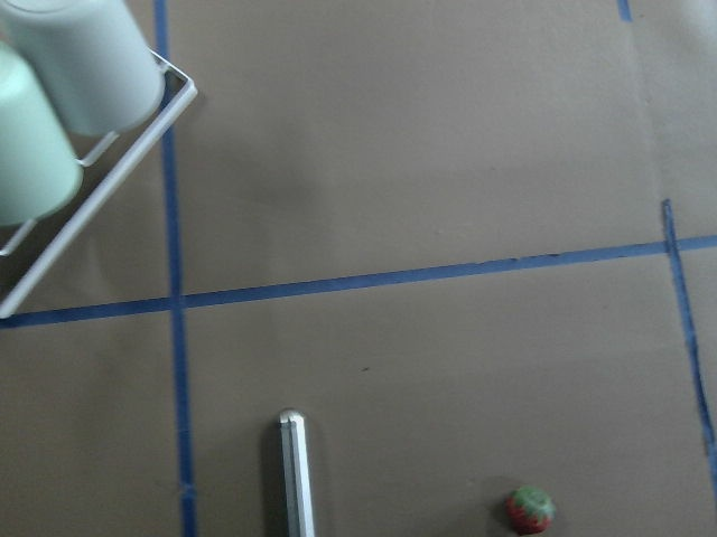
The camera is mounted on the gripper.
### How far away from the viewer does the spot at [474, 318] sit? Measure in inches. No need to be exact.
16 in

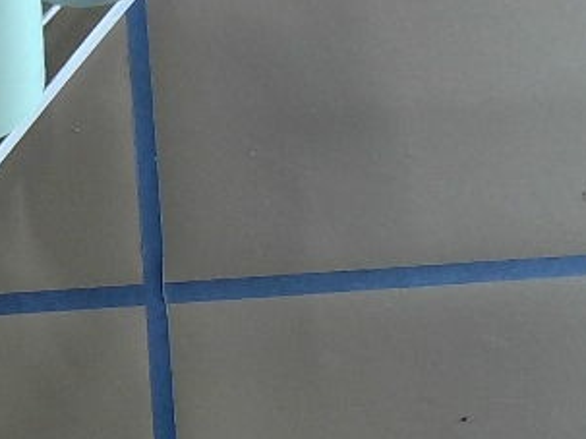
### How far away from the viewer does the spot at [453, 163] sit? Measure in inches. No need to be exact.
17 in

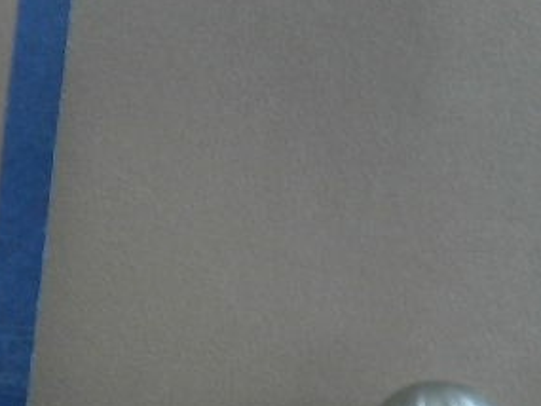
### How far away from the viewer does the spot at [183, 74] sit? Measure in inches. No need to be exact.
6 in

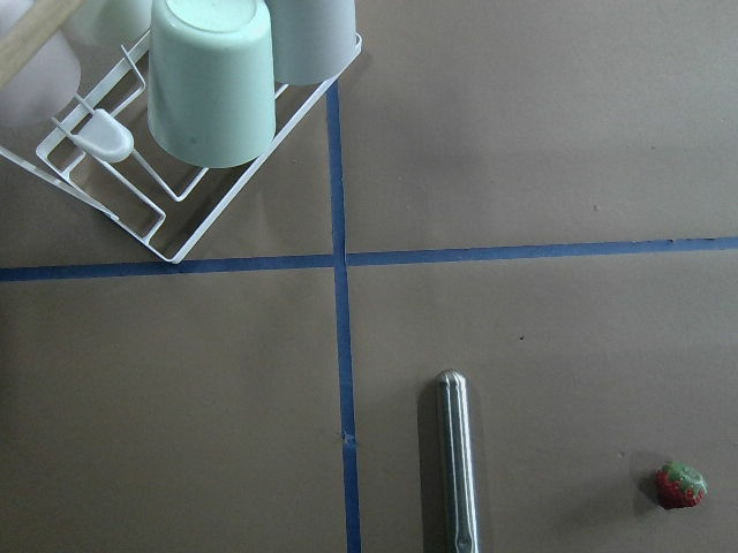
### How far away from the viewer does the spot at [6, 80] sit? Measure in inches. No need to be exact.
9 in

